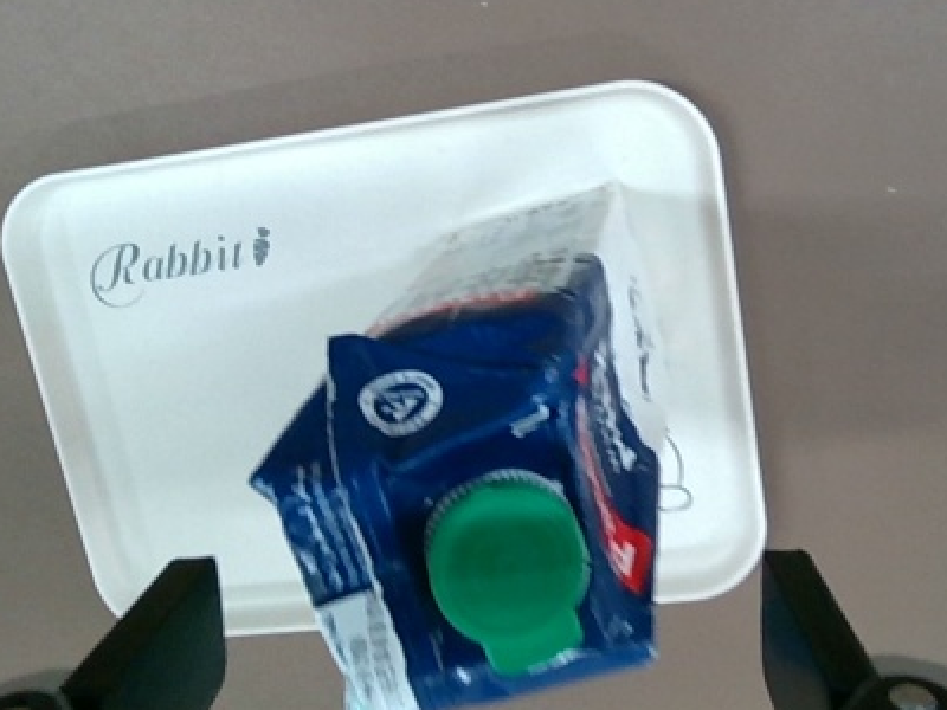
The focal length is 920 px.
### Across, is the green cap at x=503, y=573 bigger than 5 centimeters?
no

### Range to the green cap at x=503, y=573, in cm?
17.6 centimeters

